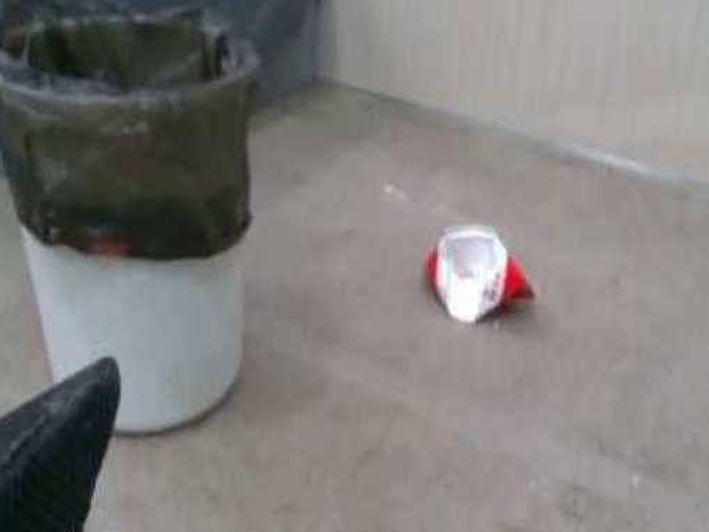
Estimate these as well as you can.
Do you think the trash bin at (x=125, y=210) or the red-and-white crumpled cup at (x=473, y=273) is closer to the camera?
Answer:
the trash bin
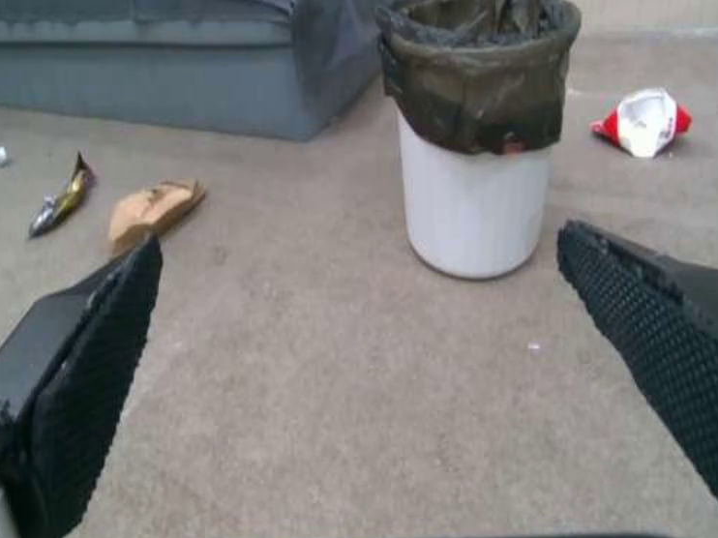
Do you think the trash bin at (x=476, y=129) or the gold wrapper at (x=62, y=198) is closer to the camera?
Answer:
the trash bin
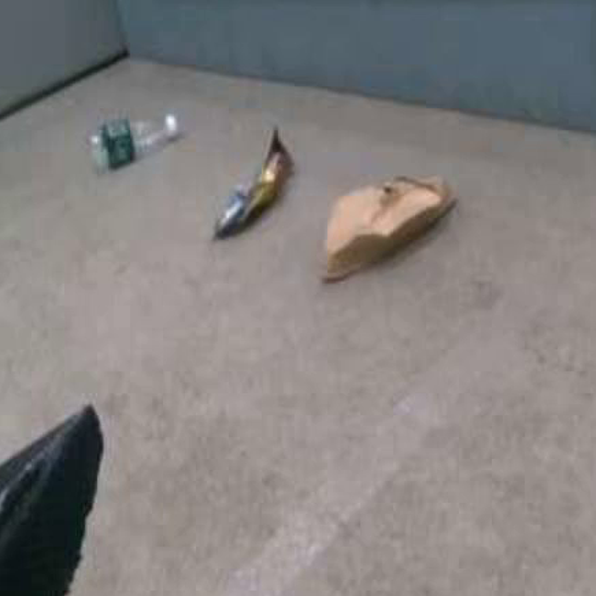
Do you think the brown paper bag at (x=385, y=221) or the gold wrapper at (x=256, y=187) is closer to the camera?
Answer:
the brown paper bag
